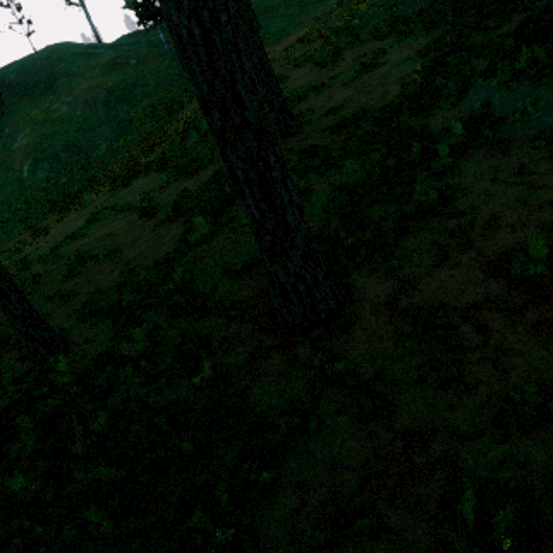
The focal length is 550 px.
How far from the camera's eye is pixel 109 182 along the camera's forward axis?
28129 mm

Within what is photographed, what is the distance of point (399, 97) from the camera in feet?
57.2

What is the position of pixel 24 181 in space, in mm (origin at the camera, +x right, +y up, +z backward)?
(-16827, 6282, -36741)

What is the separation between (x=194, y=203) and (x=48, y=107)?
3016cm

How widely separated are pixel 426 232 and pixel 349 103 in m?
11.1

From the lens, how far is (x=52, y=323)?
1512 cm

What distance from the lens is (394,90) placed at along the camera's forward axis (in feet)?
60.0

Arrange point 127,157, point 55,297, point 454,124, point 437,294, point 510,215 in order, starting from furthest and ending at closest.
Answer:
point 127,157
point 55,297
point 454,124
point 510,215
point 437,294

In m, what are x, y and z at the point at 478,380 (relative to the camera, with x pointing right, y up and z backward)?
(2.30, -1.20, -6.27)

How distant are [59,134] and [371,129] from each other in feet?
96.7

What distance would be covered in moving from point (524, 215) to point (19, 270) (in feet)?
63.5

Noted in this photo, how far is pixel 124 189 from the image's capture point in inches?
1032

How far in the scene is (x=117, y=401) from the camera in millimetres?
7865

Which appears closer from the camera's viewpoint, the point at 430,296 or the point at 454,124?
the point at 430,296

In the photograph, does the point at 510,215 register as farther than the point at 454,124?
No

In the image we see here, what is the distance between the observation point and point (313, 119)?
19289mm

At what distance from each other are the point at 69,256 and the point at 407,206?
42.2 ft

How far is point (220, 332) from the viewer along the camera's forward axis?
864 centimetres

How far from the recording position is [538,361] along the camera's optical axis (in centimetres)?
612

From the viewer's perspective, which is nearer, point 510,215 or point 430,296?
point 430,296

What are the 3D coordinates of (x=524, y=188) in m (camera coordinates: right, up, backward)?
(4.15, 1.46, -9.36)

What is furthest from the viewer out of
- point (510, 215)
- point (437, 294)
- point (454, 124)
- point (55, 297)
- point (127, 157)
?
point (127, 157)

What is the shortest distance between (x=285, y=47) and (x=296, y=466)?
32442mm
